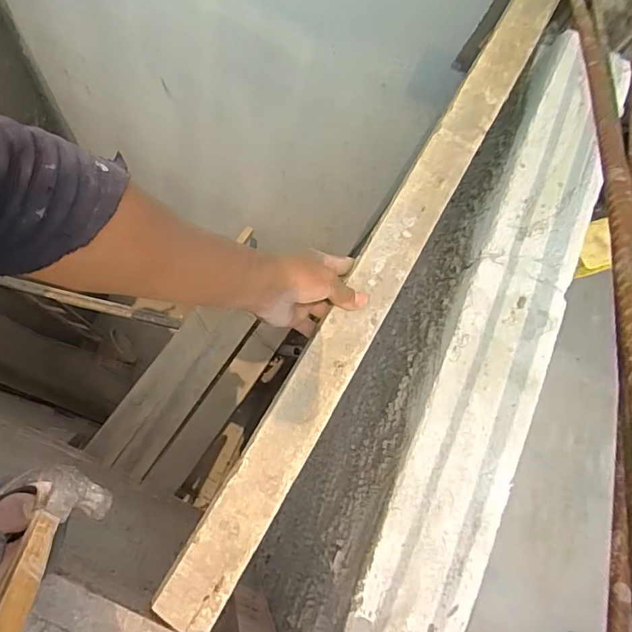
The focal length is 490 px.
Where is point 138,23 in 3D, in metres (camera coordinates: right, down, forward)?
(-0.479, -0.792, 1.232)

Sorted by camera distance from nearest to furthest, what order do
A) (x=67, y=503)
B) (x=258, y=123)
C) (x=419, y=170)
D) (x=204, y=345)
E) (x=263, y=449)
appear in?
(x=67, y=503) < (x=263, y=449) < (x=419, y=170) < (x=258, y=123) < (x=204, y=345)

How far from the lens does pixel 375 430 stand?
2.020 feet

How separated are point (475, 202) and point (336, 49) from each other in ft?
2.04

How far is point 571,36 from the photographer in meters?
0.68

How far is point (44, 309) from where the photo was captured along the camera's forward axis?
85.23 inches

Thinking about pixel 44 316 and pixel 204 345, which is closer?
pixel 204 345

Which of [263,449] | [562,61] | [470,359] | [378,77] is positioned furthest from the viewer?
[378,77]

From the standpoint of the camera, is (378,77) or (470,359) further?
(378,77)

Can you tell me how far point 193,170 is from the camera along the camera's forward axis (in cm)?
164.8

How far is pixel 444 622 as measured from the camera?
46.6 cm

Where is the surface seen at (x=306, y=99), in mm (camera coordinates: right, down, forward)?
(-30, -555, 1243)

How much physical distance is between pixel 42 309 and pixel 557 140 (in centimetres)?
219.8

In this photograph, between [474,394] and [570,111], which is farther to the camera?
[570,111]

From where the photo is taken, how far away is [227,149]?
5.050 feet

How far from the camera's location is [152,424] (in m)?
1.60

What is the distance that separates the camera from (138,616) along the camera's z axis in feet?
1.39

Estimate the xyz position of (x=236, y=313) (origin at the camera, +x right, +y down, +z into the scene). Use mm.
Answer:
(-292, -12, 1737)

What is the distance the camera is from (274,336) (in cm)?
174.0

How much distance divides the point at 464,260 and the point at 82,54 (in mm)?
1374

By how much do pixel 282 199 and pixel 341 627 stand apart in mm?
1374

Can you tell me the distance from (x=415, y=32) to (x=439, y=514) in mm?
946

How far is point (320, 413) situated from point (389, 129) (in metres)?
0.94
